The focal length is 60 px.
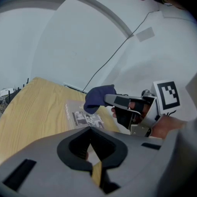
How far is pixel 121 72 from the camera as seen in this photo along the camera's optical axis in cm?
54.0

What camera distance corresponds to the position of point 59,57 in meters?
0.337

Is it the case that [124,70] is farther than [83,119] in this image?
Yes

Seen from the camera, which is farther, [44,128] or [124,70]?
[124,70]

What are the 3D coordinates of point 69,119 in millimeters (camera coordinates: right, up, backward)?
(-105, -78, -192)

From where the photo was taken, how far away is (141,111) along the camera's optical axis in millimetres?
116

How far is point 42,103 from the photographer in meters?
0.174

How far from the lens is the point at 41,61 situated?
28.3 cm

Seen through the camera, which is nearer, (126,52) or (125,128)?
(125,128)

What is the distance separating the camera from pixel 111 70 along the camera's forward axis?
20.73 inches

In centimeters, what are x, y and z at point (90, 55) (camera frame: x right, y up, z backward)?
(-5.6, 37.1, -42.5)

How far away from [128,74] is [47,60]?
0.701m

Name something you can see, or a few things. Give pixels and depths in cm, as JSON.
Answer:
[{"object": "book", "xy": [81, 115], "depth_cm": 23.2}, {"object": "cloth", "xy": [97, 99], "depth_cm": 17.8}]

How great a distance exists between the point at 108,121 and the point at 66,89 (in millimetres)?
366

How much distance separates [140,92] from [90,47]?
52.1cm

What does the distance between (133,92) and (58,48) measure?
668 mm

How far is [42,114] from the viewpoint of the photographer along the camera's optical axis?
0.485ft

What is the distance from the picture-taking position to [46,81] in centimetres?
27.5
